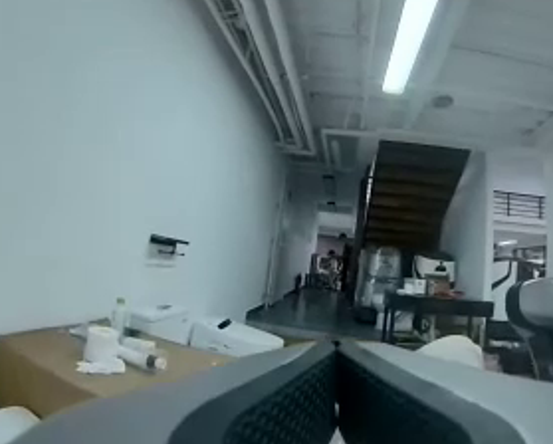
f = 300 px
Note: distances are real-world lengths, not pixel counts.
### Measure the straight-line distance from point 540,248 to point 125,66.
491.2 cm.

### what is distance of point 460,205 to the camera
364.5 cm.

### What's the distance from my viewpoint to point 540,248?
323.4 cm.

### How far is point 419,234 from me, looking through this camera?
414.7 cm.

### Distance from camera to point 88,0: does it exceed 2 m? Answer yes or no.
No.

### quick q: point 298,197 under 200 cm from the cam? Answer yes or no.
No.

